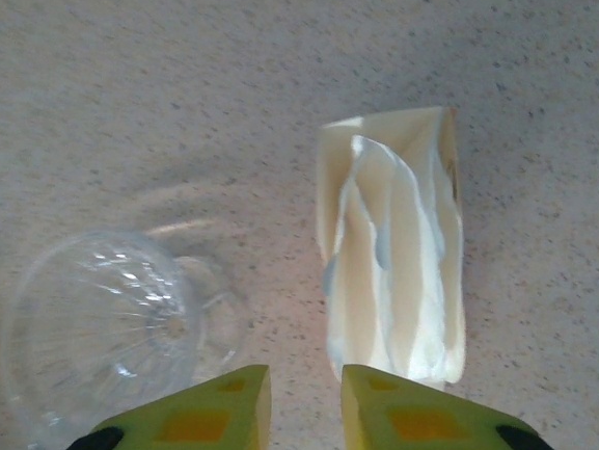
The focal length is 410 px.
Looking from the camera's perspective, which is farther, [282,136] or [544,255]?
[282,136]

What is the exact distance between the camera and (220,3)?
1.011ft

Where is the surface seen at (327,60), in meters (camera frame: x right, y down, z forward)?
(0.019, -0.114, 0.283)

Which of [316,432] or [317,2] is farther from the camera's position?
[317,2]

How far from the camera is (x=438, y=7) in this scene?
0.275 metres

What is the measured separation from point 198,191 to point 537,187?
216mm

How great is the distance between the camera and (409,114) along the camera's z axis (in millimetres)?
149

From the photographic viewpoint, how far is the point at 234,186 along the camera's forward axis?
0.279 meters

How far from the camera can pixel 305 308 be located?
255mm

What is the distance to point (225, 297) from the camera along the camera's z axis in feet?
0.872

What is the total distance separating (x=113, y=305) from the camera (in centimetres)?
27.2

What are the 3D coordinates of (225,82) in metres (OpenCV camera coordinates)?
(-0.053, -0.103, 0.295)

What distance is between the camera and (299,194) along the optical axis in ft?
0.884

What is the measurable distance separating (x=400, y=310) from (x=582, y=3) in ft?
0.806

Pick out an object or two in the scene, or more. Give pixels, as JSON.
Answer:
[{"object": "clear dripper", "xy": [101, 334]}]

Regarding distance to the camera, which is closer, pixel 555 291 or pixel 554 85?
pixel 555 291

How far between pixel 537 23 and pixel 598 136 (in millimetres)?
83

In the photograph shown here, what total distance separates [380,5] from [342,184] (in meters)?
0.196
